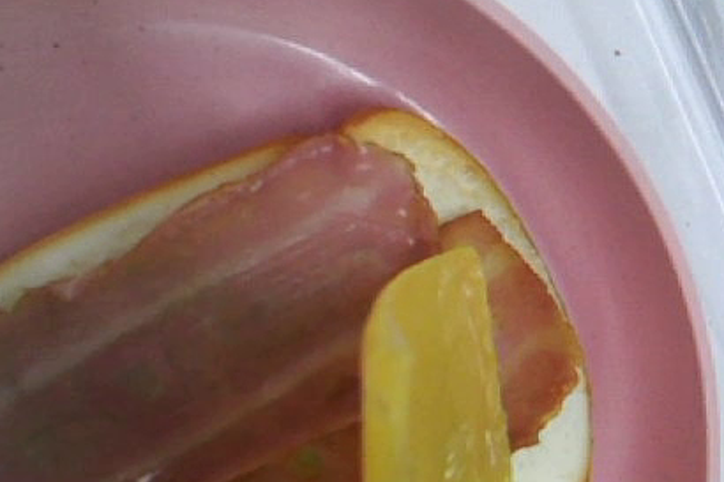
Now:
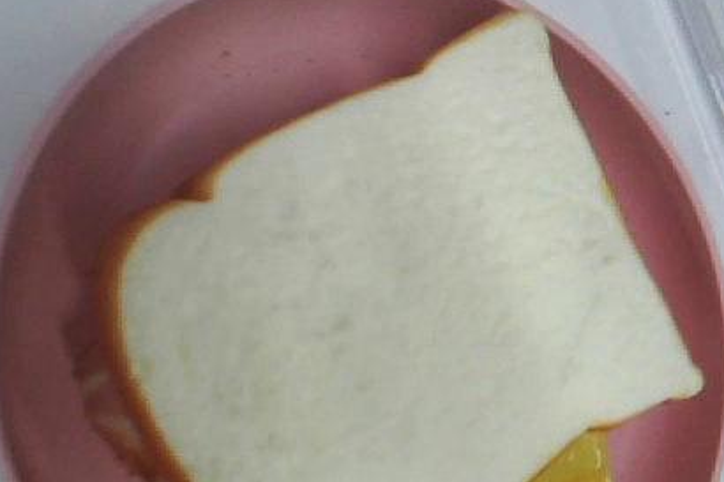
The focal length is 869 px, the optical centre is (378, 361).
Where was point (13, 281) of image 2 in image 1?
out of view
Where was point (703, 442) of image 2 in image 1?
out of view
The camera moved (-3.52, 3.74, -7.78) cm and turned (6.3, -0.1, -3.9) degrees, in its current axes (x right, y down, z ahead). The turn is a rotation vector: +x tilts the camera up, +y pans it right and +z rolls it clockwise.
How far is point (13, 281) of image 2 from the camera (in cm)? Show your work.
Same point in image 1: out of view, so can't triangulate
Depth by eye ≈ 20.3 cm
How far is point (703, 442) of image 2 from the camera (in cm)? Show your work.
Same point in image 1: out of view, so can't triangulate
Depth by eye ≈ 26.7 cm
